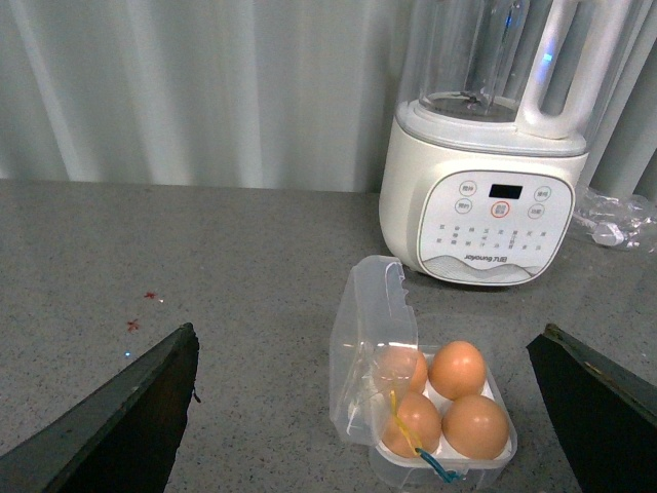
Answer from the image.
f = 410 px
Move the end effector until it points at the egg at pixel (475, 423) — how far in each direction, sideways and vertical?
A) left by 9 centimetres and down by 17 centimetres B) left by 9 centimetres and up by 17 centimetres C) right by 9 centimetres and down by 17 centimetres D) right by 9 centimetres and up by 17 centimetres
C) right by 9 centimetres and down by 17 centimetres
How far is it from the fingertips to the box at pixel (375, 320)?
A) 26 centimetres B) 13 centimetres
B) 13 centimetres
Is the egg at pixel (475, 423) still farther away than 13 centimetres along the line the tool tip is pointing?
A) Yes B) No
B) No
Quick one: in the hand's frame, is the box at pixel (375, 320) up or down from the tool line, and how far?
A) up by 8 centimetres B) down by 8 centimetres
B) down by 8 centimetres
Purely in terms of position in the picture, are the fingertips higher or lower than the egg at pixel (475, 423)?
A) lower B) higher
B) higher
